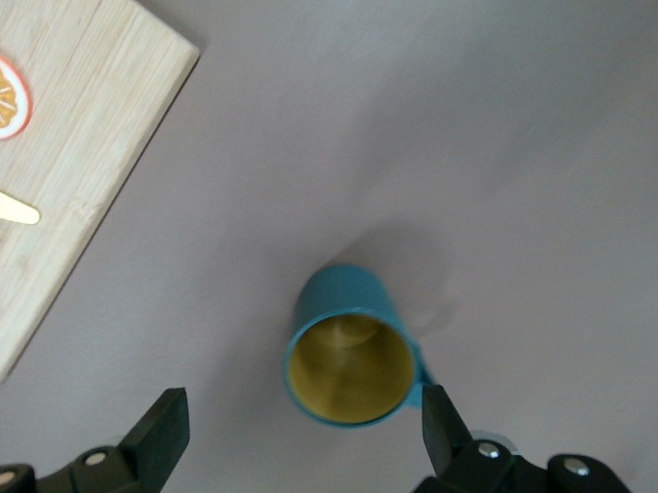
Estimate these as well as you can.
Measured from the camera, the farther of pixel [199, 79] and pixel [541, 325] is pixel [541, 325].
The scene depth at the cutting board at pixel [72, 154] is 27.2 cm.
In camera coordinates, pixel [90, 16] has a depth of 25.1 cm.
The camera sees pixel [176, 90] at a depth of 27.2 cm.
The scene depth at pixel [162, 305] is 32.2 cm.
As the crow flies, the cutting board at pixel [72, 154] to pixel [525, 442] is 44.4 cm.
Ranking pixel [525, 442] and pixel [179, 455] by depth, the farther comes out as pixel [525, 442].
The vector from pixel [541, 325] to pixel [90, 16] has a length of 40.2 cm.
